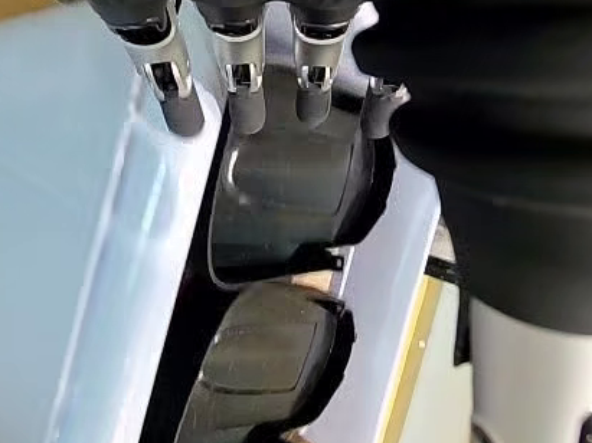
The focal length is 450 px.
How far away from the viewer does the spot at pixel x=143, y=52 sit?
=> 12.4 centimetres
Is the spot at pixel x=108, y=420 less than 14 centimetres out from the lens? Reply YES or NO.
=> NO
The spot at pixel x=586, y=35 closer than 2 centimetres to the lens? Reply YES or NO.
=> NO
Relative to the camera, is the spot at pixel x=51, y=265 nearer than the spot at pixel x=355, y=364? Reply YES or NO.
=> YES
Would you say the spot at pixel x=121, y=363 lies more than 40 centimetres from where the camera is? Reply YES or NO.
=> NO
Say the depth of the spot at pixel x=118, y=203.
=> 17.2 centimetres
I'd like to know the distance between the spot at pixel x=108, y=420 and the spot at pixel x=355, y=364.
=> 38.3 centimetres
